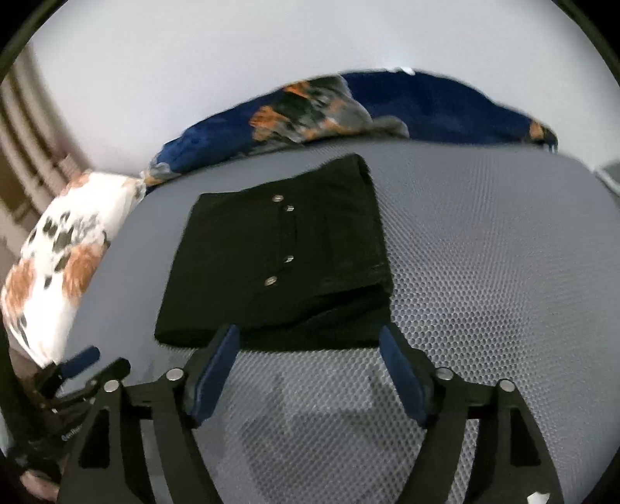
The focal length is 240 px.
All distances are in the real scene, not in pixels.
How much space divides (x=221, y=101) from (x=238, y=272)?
0.463 meters

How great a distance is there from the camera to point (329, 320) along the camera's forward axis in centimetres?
18.7

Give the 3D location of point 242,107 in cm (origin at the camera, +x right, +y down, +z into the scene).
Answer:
(-13.2, -31.0, 38.6)

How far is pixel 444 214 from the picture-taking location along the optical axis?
244mm

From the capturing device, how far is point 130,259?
377 millimetres

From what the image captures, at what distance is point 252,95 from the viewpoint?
1.388ft

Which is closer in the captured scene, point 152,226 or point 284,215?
point 284,215

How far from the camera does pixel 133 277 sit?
33.8cm

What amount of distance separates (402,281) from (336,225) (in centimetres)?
8.2

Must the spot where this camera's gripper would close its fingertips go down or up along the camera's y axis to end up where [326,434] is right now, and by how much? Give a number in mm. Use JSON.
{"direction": "down", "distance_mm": 97}

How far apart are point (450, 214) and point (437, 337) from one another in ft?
0.491

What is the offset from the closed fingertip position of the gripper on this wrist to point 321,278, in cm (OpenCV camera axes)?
(0.8, -2.5, 5.6)

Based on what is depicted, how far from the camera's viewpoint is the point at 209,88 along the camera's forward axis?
41.4 cm

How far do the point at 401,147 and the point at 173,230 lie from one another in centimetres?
42.2

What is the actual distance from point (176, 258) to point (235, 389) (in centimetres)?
18.5

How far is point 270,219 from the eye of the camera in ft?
0.845

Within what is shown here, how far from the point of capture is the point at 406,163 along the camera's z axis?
318mm

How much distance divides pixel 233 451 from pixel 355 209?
0.242m

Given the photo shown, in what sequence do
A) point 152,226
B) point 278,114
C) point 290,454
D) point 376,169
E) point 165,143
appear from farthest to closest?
point 165,143, point 152,226, point 278,114, point 376,169, point 290,454

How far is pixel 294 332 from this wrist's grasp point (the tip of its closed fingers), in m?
0.070

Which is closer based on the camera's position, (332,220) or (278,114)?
(332,220)

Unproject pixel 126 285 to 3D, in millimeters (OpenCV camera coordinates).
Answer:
(-323, 38, 331)

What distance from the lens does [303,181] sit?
25.9 centimetres

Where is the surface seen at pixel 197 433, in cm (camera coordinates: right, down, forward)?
(-10.8, 16.4, 17.0)

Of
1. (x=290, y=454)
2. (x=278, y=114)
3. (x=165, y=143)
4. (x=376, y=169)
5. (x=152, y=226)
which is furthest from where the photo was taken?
(x=165, y=143)

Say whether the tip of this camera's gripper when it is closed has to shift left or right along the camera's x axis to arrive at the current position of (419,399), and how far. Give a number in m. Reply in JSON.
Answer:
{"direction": "right", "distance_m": 0.036}

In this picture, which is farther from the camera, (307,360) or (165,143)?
(165,143)
